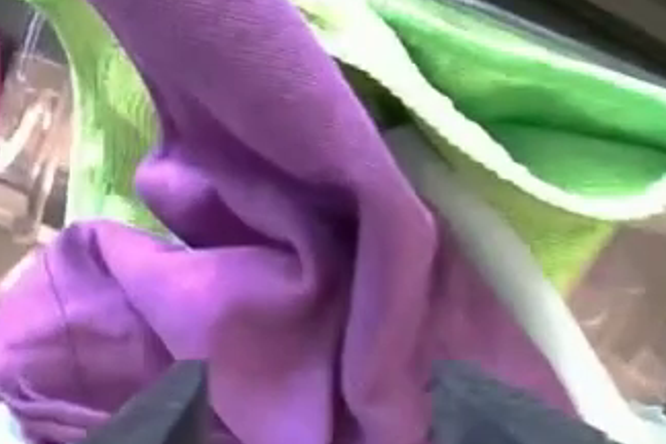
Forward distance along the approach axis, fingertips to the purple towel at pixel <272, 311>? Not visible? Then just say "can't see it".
17 millimeters
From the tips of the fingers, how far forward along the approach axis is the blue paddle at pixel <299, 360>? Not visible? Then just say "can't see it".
can't see it
